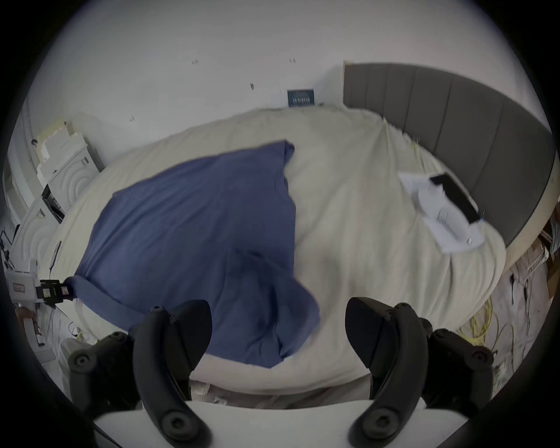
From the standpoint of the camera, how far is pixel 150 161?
0.546 metres

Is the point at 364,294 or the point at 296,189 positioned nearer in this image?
the point at 364,294

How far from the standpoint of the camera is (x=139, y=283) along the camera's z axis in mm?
198

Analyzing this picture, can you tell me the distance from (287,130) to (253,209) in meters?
0.375

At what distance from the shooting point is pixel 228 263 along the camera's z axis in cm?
21.3

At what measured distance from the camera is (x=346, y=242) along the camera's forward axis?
0.704 feet

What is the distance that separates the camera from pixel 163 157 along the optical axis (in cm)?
54.1

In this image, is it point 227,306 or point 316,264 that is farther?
point 316,264

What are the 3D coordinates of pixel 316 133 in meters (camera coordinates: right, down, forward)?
(0.111, -0.279, 0.454)

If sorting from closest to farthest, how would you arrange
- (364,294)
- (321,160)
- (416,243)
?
(364,294) < (416,243) < (321,160)

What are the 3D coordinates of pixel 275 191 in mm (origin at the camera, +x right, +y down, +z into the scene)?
(-9, -58, 286)

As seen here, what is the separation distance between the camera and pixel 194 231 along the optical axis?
0.256 m

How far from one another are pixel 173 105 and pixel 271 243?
1273 millimetres

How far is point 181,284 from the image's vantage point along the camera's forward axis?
0.197 meters

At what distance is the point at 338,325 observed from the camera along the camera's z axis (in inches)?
6.03

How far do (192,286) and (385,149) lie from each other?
521mm

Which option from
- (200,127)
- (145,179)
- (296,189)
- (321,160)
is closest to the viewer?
(296,189)

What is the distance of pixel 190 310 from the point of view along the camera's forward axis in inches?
2.99

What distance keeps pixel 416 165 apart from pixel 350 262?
351mm

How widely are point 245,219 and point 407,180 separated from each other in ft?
1.138

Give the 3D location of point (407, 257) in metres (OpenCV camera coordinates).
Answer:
(0.178, 0.047, 0.184)

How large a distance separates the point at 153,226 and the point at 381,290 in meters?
0.410

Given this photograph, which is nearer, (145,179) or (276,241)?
(276,241)
